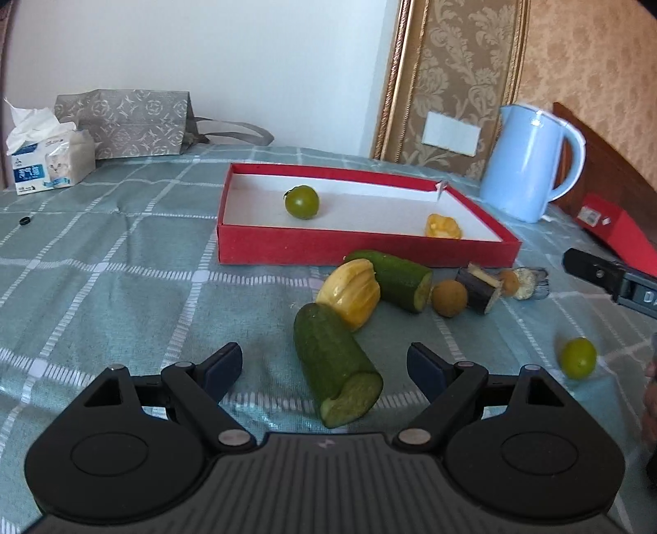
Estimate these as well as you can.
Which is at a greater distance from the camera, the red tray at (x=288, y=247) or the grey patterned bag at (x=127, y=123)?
The grey patterned bag
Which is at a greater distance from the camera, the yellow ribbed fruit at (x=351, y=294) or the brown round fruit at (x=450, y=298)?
The brown round fruit
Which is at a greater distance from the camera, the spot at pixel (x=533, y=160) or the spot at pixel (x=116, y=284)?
The spot at pixel (x=533, y=160)
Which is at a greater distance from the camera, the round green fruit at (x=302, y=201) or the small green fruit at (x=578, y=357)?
The round green fruit
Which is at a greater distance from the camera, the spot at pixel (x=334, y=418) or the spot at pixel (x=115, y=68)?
The spot at pixel (x=115, y=68)
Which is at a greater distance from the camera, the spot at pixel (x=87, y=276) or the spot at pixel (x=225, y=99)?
The spot at pixel (x=225, y=99)
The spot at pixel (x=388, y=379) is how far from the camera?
Approx. 16.8 cm
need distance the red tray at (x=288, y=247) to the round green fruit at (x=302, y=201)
Approx. 8.6 cm
